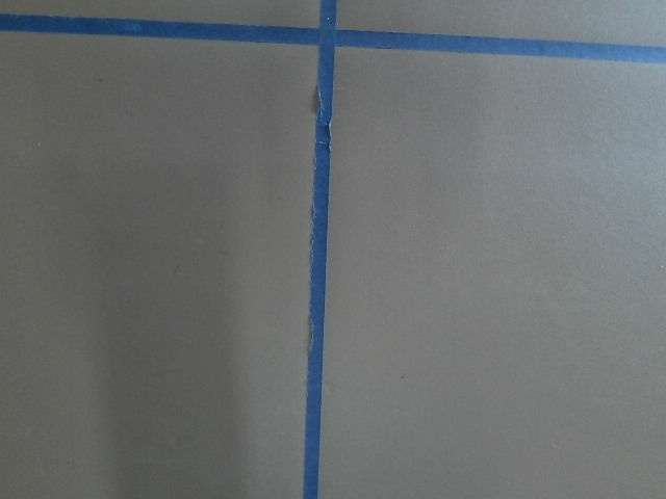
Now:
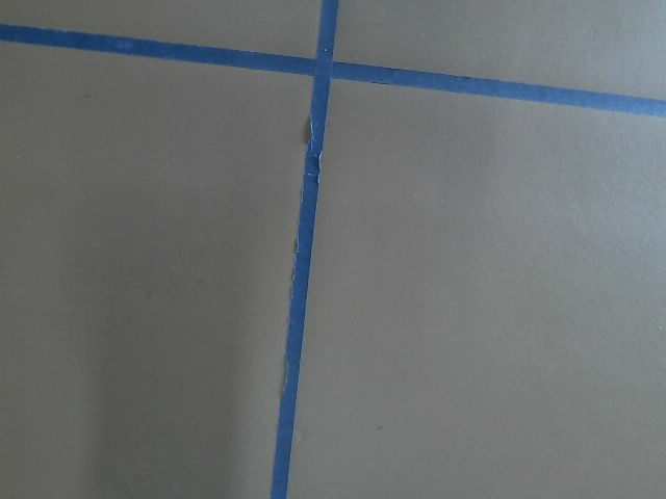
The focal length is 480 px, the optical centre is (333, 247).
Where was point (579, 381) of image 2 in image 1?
[586, 321]
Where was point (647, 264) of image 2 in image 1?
[648, 207]
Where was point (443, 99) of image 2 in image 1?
[446, 59]
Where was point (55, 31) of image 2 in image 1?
[64, 18]
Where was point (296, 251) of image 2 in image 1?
[313, 217]
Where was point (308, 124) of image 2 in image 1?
[316, 93]
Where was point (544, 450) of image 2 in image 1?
[557, 388]
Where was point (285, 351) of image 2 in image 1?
[309, 313]
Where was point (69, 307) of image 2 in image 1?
[102, 284]
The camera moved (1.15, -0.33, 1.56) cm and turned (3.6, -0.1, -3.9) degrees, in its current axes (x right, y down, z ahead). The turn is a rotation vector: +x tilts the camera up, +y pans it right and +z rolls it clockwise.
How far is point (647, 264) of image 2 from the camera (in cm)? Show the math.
Same point in image 1: (648, 207)
Lens distortion: small
With the camera's turn undone = (648, 207) rotated by (-3.6, 0.1, 3.9) degrees = (650, 259)
Shift in y = 259 - 264 = -5 px, too small to triangulate
Depth ≈ 32.7 cm
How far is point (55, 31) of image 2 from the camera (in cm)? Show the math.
Same point in image 1: (64, 18)
Lens distortion: small
With the camera's turn undone = (64, 18) rotated by (-3.6, 0.1, 3.9) degrees = (87, 37)
Shift in x = 87 - 55 = 32 px
Pixels from centre = 87 - 333 = -246 px
Depth = (focal length · move right - pixels from centre · move ahead) / shift = (480 · 1.15 - (-246) · 1.56) / 32 = (552 - (-383.76)) / 32 = 935.76 / 32 = 29.2 cm
